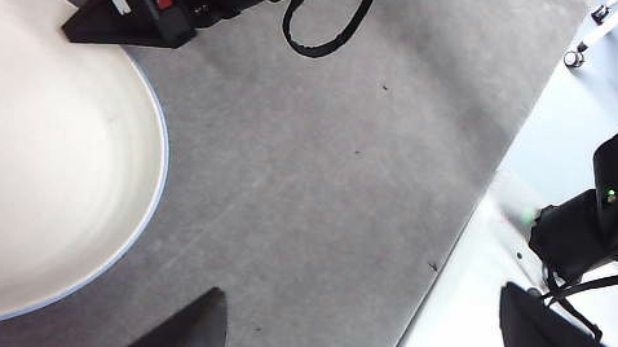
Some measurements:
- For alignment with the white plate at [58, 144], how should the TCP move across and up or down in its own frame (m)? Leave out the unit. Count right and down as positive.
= [-0.171, 0.035]
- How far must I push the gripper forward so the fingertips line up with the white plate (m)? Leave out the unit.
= 0.204
